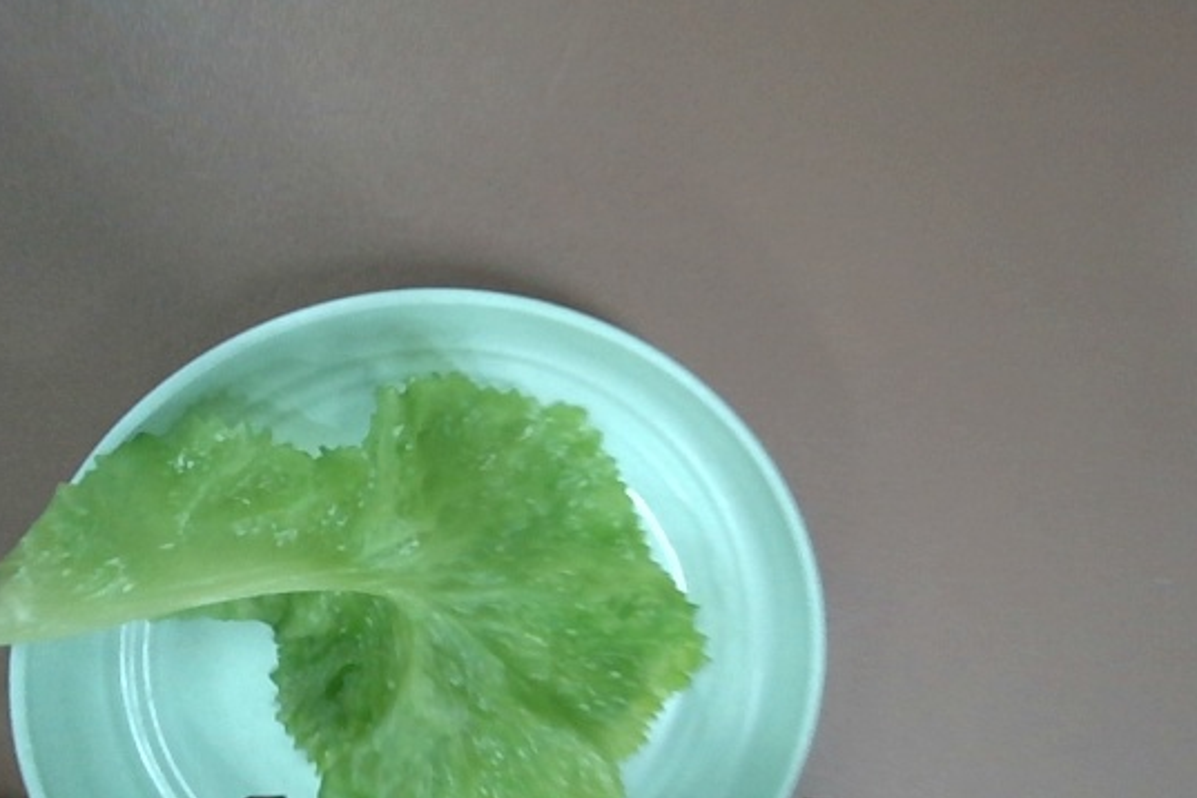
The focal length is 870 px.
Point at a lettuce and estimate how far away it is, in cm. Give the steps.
Position in the image: (449, 614)
Opposite edges: (121, 443), (645, 739)
Apparent size = sqrt((645 - 121)^2 + (739 - 443)^2) = 602 px
True size ≈ 15.0 cm
Distance = focal length * true size / apparent size = 870 * 15.0 / 602 = 21.7 cm
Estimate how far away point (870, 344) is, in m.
0.246
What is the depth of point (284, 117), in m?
0.201
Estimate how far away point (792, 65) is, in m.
0.224
